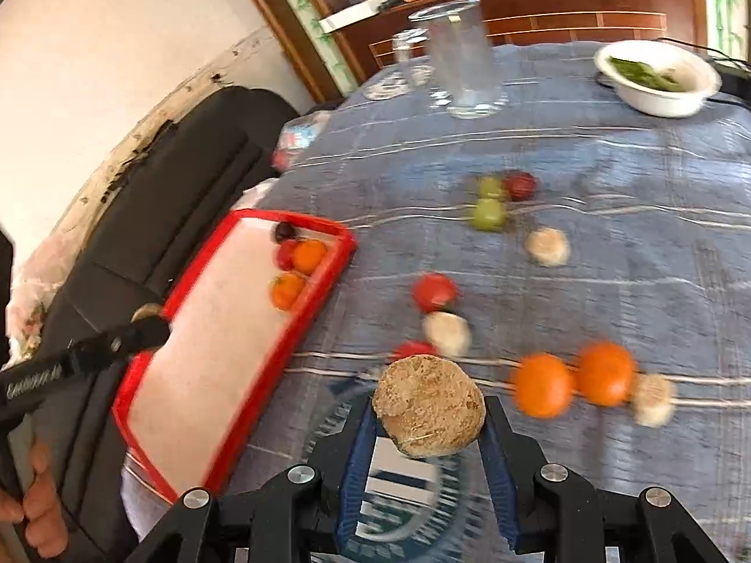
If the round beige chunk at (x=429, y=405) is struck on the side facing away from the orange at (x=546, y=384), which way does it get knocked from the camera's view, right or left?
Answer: Right.
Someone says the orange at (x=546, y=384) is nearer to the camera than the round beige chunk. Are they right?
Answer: No.
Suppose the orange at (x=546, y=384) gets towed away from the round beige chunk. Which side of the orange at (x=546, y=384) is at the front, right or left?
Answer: Right.
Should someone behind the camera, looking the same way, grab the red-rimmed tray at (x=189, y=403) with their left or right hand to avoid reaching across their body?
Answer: Left.
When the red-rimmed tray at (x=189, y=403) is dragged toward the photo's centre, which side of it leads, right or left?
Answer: Right.
